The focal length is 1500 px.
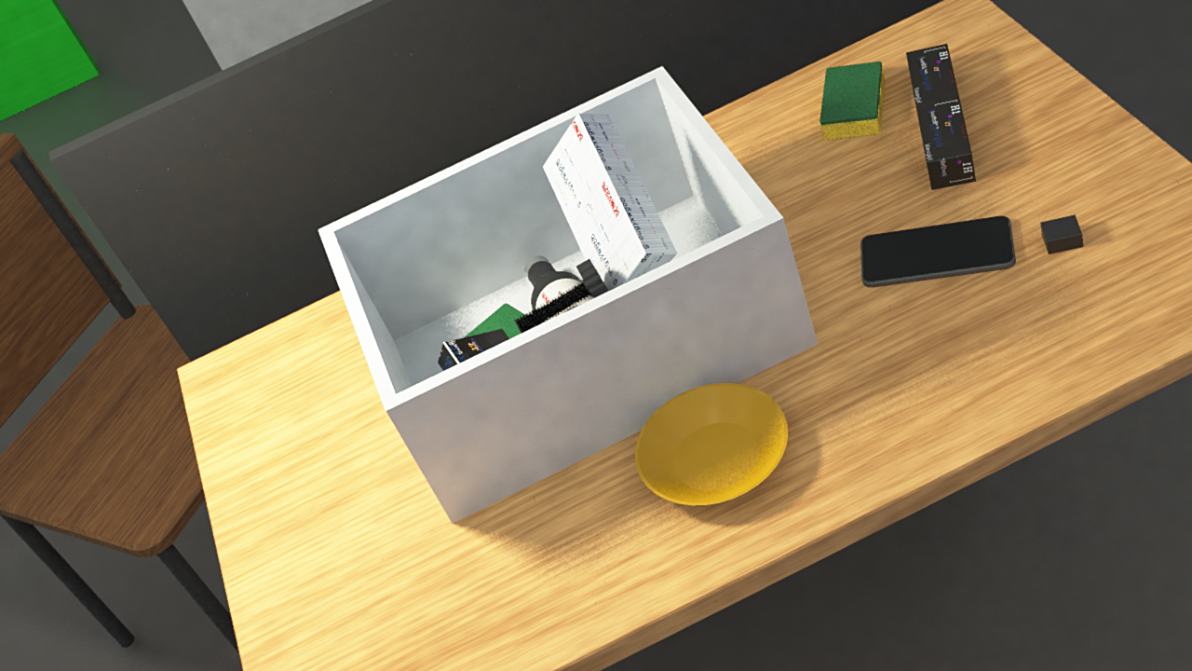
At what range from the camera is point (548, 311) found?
145.0 cm

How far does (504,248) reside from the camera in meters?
1.65

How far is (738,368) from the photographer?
4.817 feet

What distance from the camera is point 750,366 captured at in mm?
1472

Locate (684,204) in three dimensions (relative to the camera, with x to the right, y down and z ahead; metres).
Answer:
(0.100, -0.147, 1.687)

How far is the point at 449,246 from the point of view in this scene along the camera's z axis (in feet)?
5.31

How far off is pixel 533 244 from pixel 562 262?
43mm

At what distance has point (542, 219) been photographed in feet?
5.38

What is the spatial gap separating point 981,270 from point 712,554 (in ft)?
1.32

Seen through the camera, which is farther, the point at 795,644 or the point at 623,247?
the point at 795,644

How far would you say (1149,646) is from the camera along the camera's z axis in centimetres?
212.5

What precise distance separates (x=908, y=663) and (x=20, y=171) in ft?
5.10

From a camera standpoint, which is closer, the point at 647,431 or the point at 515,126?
the point at 647,431

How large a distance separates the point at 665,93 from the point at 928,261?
32.2 centimetres

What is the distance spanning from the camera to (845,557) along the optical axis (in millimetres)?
2376

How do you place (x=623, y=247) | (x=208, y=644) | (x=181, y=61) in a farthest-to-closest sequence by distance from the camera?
1. (x=181, y=61)
2. (x=208, y=644)
3. (x=623, y=247)

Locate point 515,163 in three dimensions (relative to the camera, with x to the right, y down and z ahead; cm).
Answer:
(-8.5, -18.1, 158.5)
